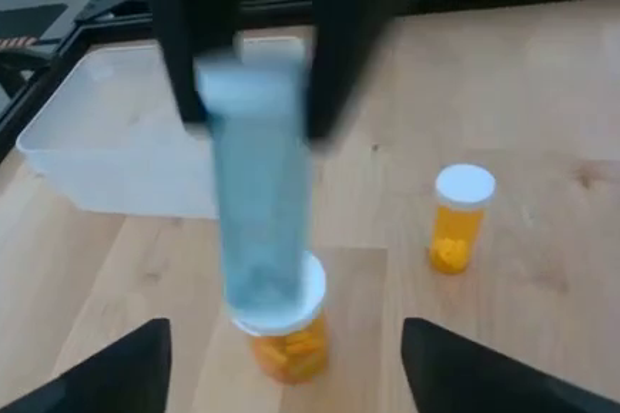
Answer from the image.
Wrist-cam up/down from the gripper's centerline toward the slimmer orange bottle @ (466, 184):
up
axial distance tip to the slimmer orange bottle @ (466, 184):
4.8 in
